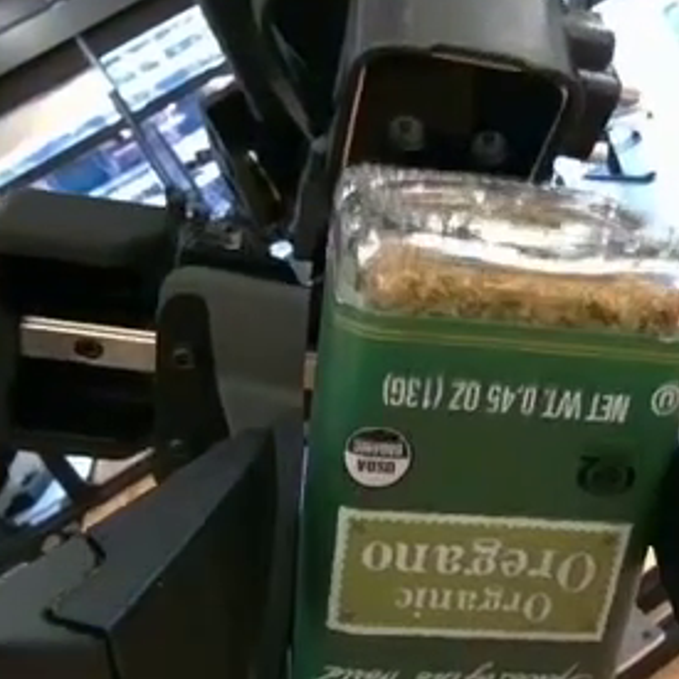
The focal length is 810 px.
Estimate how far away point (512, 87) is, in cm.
16.0
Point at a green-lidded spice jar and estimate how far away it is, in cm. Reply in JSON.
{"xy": [519, 304], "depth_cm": 8.1}
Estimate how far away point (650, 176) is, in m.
4.634
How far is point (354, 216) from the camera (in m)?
0.084
